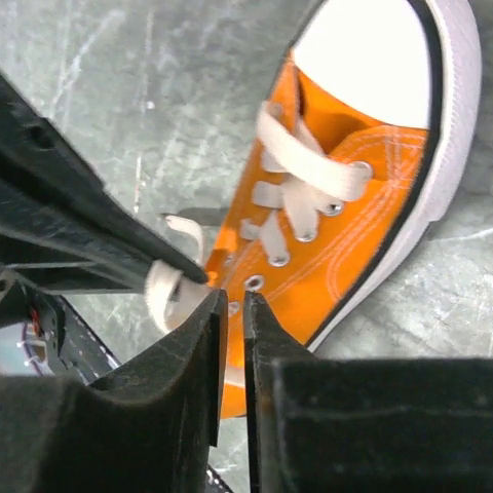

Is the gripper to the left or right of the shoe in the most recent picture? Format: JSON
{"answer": "left"}
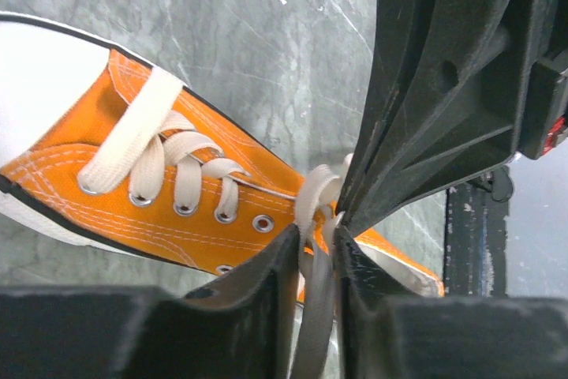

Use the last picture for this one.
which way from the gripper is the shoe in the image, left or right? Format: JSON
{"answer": "left"}
